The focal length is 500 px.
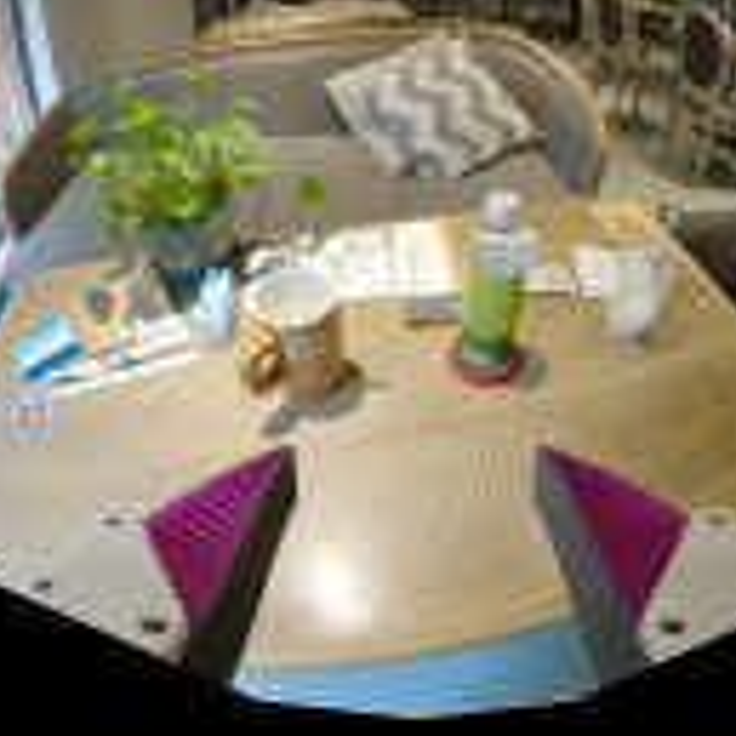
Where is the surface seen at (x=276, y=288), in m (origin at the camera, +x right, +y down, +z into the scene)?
(-0.097, -0.081, 0.515)

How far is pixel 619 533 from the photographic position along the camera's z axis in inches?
3.92

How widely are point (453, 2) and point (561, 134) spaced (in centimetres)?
443.3

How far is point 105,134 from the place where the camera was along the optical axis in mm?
1397

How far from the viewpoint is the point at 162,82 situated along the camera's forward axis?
4.394 ft

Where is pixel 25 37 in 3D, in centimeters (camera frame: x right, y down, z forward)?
(-137.7, -112.8, 121.5)

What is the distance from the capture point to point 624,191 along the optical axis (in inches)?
85.67

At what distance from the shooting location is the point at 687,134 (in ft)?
8.64

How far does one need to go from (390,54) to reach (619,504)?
1.63 meters

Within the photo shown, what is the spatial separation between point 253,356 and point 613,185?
2398mm

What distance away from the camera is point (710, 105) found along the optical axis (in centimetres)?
178.9

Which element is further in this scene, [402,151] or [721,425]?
[402,151]

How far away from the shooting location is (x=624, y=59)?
89.08 inches

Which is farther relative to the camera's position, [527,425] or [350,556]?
[527,425]

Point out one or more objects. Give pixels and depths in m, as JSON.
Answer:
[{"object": "table", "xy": [350, 487], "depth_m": 0.495}, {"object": "green bottle", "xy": [493, 293], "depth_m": 0.494}]

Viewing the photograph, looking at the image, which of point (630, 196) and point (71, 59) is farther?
point (630, 196)

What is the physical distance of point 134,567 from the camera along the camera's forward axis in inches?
3.52

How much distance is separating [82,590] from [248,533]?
4.4 cm
